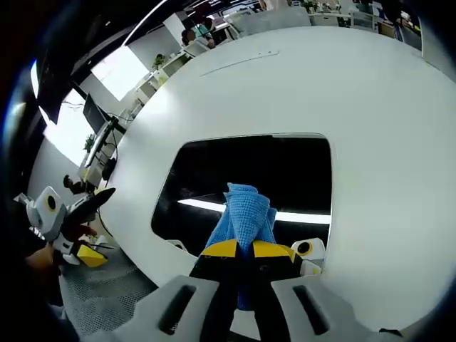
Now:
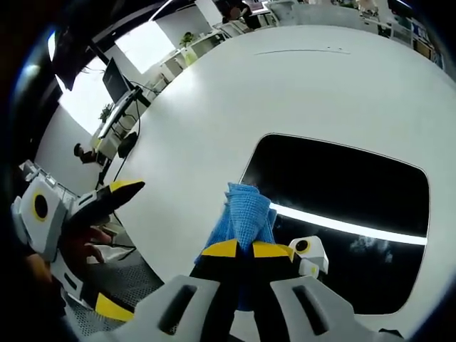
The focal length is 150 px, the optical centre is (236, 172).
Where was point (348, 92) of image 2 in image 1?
[255, 90]
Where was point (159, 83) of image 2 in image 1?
[136, 109]
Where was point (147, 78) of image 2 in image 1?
[125, 104]
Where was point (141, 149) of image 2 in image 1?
[119, 170]
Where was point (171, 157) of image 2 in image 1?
[136, 171]
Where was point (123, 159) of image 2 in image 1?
[106, 181]
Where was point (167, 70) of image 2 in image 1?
[143, 95]
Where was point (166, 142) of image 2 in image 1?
[134, 161]
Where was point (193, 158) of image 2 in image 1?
[147, 168]
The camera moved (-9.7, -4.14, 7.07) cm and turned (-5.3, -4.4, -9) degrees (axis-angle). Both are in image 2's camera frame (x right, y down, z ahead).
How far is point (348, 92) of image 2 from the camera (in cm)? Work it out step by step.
Match in image 1: (255, 90)
Lens distortion: too large to triangulate
Depth ≈ 16.1 cm
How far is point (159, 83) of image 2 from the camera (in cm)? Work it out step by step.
Match in image 1: (136, 109)
Lens distortion: too large to triangulate
Depth ≈ 339.4 cm
